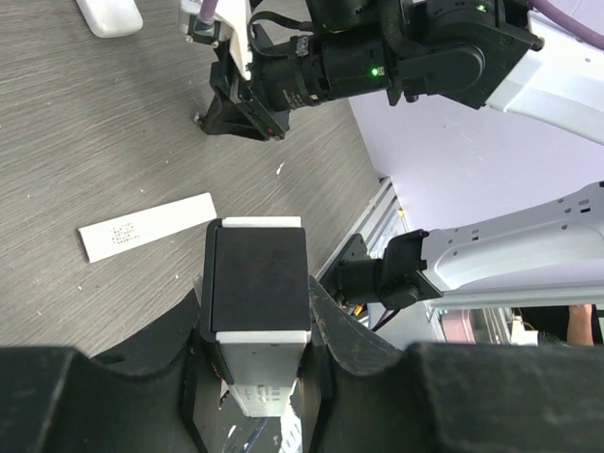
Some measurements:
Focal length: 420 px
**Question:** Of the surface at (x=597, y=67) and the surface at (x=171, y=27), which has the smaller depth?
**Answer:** surface at (x=597, y=67)

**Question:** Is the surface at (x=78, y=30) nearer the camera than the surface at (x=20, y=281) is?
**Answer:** no

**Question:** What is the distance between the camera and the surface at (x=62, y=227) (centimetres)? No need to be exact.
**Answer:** 31

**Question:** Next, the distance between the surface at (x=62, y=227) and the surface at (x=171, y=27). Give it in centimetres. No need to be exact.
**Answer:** 25

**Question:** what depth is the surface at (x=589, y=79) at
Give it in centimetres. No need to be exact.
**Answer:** 31

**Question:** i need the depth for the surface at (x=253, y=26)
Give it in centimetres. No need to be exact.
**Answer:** 35

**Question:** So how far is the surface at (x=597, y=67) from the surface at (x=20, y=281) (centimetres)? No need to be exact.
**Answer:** 43

